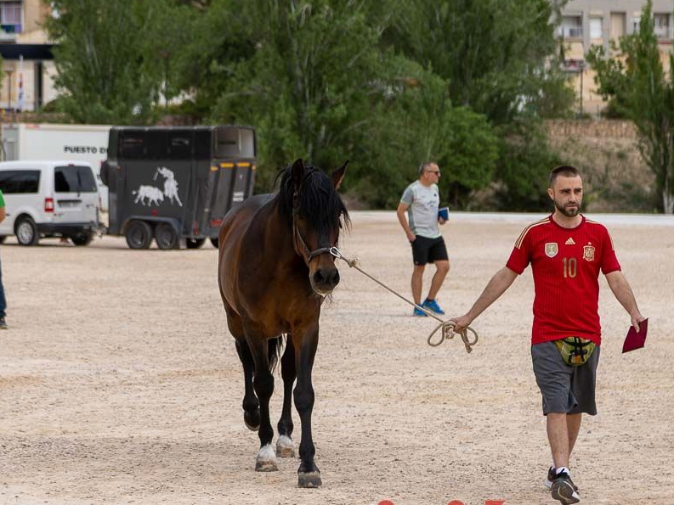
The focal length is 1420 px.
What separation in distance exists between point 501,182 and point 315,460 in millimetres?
56733

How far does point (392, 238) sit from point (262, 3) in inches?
747

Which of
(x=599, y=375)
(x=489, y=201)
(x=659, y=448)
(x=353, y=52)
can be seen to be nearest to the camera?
(x=659, y=448)

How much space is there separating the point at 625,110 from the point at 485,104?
601 cm

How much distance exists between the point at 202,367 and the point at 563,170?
248 inches

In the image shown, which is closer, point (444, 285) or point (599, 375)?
point (599, 375)

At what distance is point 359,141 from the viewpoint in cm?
5667

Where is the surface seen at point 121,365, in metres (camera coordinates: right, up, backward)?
(-2.03, -1.07, -13.32)

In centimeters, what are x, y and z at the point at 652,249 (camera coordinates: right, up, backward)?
(698, 6, -3181)

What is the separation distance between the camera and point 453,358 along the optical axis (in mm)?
13912

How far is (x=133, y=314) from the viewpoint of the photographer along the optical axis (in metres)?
18.2

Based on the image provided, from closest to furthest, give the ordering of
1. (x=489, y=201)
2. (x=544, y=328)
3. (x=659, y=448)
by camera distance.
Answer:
(x=544, y=328) < (x=659, y=448) < (x=489, y=201)

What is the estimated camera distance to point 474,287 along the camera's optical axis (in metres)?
22.0

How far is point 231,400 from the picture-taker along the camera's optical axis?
1126 cm

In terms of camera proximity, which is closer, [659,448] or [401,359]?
[659,448]

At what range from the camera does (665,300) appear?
19976 millimetres

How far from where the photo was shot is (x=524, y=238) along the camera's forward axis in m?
7.61

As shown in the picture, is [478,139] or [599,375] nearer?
[599,375]

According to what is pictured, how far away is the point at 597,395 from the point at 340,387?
211 centimetres

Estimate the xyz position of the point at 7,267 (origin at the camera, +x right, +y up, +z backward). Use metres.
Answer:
(-6.27, -0.29, -26.75)

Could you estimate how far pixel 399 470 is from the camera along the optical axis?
8.39m

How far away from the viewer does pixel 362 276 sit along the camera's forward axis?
24686 mm

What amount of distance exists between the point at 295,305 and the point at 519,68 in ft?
176
